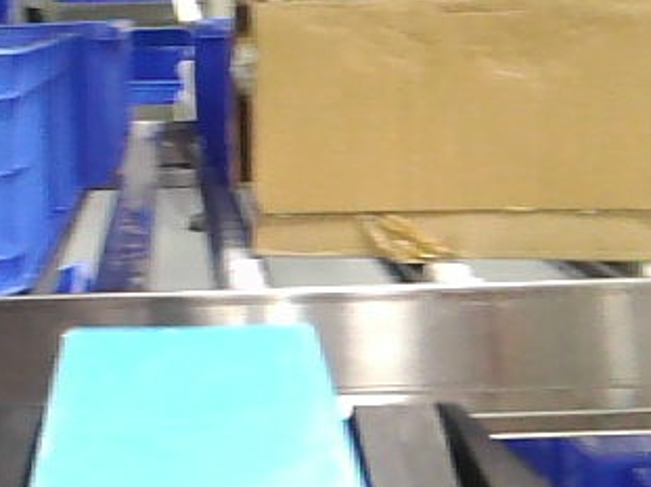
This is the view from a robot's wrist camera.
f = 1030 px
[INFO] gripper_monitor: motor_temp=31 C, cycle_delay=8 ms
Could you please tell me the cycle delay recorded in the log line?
The cycle delay recorded is 8 ms.

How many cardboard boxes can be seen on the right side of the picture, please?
One cardboard box.

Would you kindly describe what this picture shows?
A blurry close-up shows a bright light blue object in front of a metal rail, with a brown cardboard box and blue plastic bins on a rack behind it.

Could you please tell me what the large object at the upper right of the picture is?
It is a brown cardboard box.

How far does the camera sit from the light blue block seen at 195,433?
0.098 m or so.

